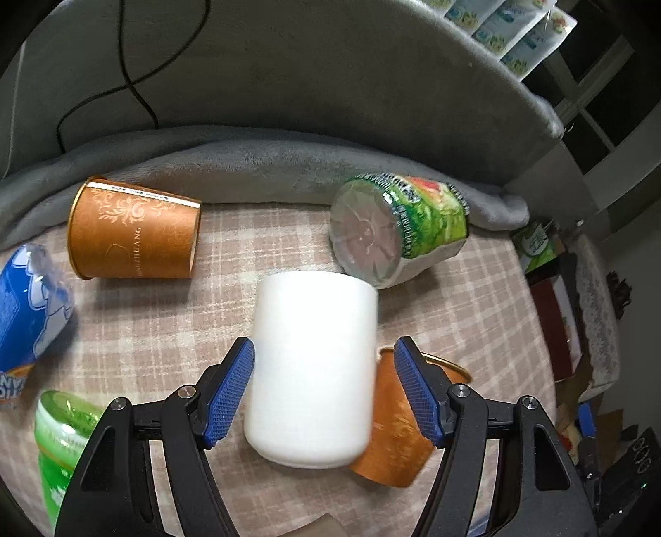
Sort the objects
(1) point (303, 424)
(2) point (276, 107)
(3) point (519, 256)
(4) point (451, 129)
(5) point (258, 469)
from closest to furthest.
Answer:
(1) point (303, 424) < (5) point (258, 469) < (2) point (276, 107) < (4) point (451, 129) < (3) point (519, 256)

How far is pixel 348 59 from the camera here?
0.438 ft

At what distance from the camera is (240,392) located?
3.66 inches

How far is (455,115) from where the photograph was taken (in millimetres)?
192

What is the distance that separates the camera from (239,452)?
0.427ft

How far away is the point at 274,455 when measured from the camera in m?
0.091

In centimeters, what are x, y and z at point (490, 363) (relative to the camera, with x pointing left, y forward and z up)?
(-18.4, 22.9, -9.9)

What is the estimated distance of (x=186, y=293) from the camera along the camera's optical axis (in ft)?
0.524

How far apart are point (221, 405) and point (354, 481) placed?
14.1 cm

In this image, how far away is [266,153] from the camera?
172 millimetres

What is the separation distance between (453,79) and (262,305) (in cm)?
23.6

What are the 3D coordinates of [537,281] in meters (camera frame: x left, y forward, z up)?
(-0.594, 0.531, -0.019)

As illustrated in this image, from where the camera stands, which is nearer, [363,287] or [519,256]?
[363,287]

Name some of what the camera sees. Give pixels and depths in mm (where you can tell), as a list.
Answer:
- green bottle (62, 446)
- white cup (312, 364): 105 mm
- green-labelled bottle (397, 231): 145 mm
- grey blanket roll (248, 165): 170 mm
- blue packet (25, 314)
- orange paper cup (397, 430): 119 mm

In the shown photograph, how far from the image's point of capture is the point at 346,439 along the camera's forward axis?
9.7 cm

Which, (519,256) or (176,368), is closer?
(176,368)

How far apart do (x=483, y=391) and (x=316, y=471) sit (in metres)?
0.188

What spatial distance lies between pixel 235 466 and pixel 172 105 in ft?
0.839
